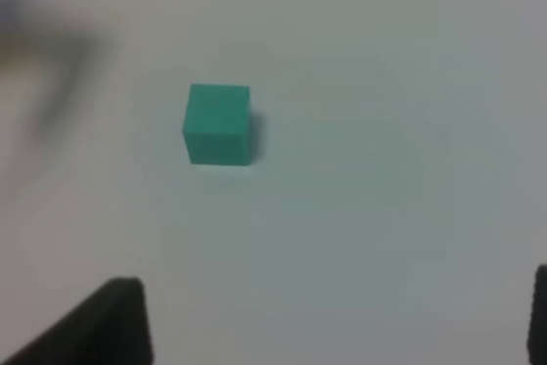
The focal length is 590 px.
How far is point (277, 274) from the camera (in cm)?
36.0
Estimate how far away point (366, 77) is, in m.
0.457
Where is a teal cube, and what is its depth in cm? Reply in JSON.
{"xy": [216, 128], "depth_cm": 37.4}
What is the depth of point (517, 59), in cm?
47.5
